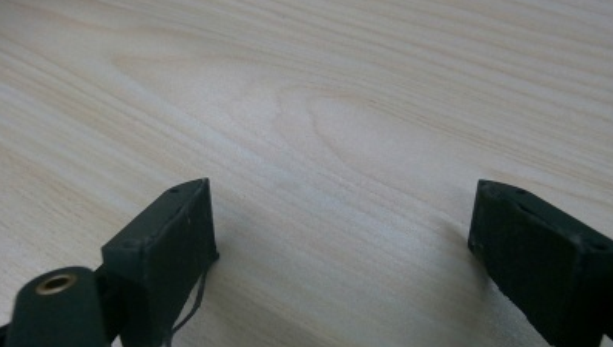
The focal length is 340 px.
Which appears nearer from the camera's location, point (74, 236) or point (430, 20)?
point (74, 236)

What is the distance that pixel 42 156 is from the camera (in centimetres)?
12.2

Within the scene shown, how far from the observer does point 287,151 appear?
120mm

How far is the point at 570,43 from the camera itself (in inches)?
5.72

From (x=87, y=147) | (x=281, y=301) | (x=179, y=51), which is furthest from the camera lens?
(x=179, y=51)

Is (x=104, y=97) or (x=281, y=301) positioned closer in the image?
(x=281, y=301)

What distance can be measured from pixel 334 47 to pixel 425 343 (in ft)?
0.387

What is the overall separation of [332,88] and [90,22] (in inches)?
4.76

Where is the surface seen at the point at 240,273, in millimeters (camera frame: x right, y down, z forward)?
(-20, 30, 99)

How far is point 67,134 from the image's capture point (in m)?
0.126

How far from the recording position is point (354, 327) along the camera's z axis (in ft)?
0.299

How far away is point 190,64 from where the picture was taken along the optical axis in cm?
14.3

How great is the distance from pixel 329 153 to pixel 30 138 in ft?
0.367

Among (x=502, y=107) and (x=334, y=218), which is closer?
(x=334, y=218)

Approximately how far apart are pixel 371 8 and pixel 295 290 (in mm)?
133

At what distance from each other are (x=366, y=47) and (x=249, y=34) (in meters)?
0.053

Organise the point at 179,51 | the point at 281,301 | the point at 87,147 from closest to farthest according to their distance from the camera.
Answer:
the point at 281,301 → the point at 87,147 → the point at 179,51

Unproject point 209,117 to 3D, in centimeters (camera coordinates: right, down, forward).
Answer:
(-3.7, -2.1, 12.9)

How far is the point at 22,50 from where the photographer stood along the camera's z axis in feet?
0.492

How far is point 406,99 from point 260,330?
0.319ft

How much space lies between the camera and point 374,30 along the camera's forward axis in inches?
5.98

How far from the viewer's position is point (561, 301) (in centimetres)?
6.1

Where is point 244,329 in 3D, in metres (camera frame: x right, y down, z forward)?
(-0.017, 0.043, 0.092)
